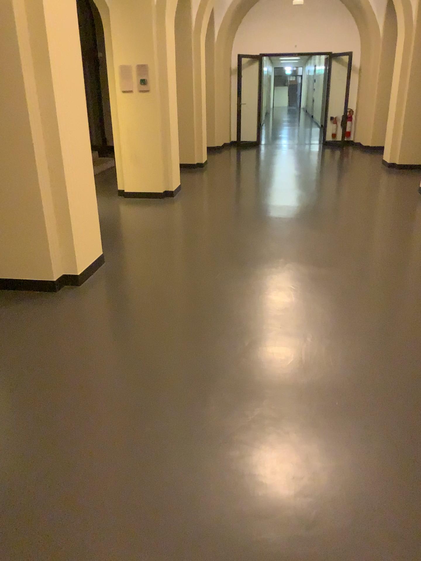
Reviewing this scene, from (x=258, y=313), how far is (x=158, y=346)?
29.9 inches

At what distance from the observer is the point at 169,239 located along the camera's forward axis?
4.64m

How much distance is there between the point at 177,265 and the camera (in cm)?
397

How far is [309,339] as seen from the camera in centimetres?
279

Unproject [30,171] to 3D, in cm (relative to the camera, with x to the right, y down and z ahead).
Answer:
(-123, -71, 320)

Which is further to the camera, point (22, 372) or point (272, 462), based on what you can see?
point (22, 372)

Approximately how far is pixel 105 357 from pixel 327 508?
1.44 m

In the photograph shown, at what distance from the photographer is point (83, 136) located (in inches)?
141

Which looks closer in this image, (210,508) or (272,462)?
(210,508)

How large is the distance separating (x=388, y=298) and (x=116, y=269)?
215 centimetres

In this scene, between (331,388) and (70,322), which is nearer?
(331,388)

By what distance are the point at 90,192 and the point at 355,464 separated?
9.24ft

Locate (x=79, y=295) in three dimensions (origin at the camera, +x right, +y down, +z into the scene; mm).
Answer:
(-955, 157, 3391)

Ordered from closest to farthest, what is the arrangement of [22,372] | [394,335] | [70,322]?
[22,372] → [394,335] → [70,322]

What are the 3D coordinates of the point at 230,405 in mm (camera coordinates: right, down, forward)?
(99, 628, 2221)

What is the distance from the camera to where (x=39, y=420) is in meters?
2.12

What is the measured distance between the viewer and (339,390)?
7.61ft

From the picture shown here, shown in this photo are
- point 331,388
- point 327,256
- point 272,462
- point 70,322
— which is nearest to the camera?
point 272,462

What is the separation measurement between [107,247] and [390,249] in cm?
264

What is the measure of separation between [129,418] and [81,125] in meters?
2.38

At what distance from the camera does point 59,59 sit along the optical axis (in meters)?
3.17

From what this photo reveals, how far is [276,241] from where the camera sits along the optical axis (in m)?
4.55

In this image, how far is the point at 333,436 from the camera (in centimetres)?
201
